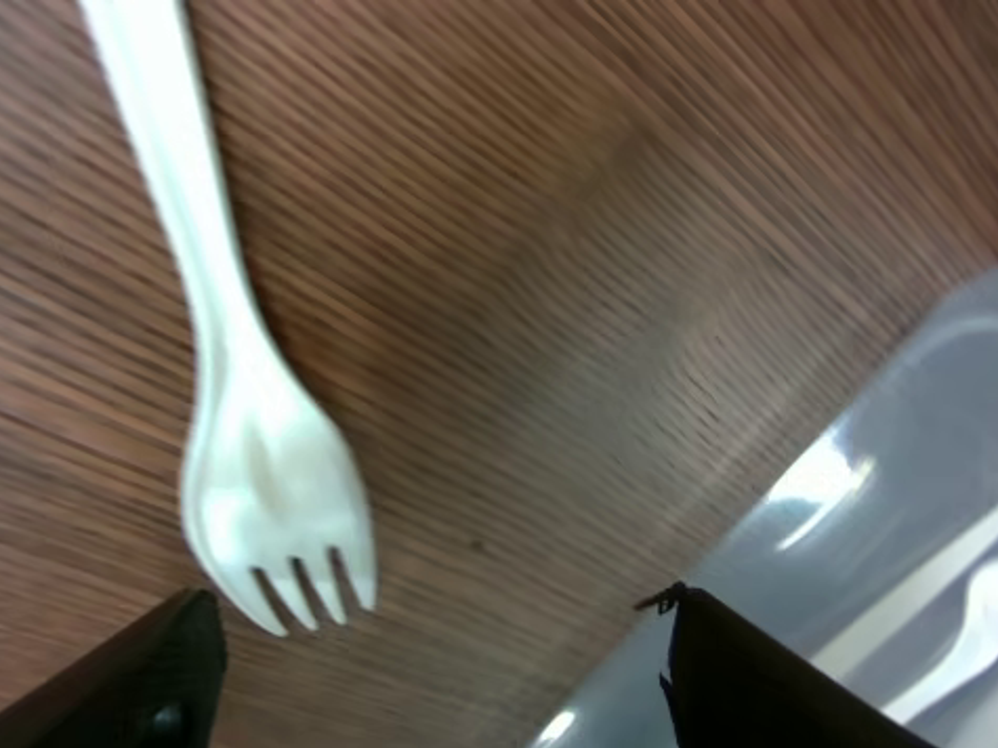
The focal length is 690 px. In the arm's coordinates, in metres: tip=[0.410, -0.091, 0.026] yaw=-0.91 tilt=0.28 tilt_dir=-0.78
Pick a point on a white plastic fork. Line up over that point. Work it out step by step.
White plastic fork: at (269, 482)
Going straight down, the gripper lands at: (392, 480)
Offset right in the picture ≈ -0.022 m
Offset up in the picture ≈ 0.004 m
Picture right, in the arm's axes = (cos(yaw), sin(yaw)) = (cos(-0.91), sin(-0.91)) = (0.614, -0.790)
Picture up, in the arm's axes = (-sin(yaw), cos(yaw)) = (0.790, 0.614)
Move = offset right × picture right + offset up × picture up = -0.022 × (0.614, -0.790) + 0.004 × (0.790, 0.614) = (-0.010, 0.020) m
Target = tip + move = (0.410, -0.091) + (-0.010, 0.020) = (0.400, -0.071) m
Length of the move = √((-0.010)² + 0.020²) = 0.022 m
Already lined up (within 0.02 m)? 0.022 ≥ 0.02, so no
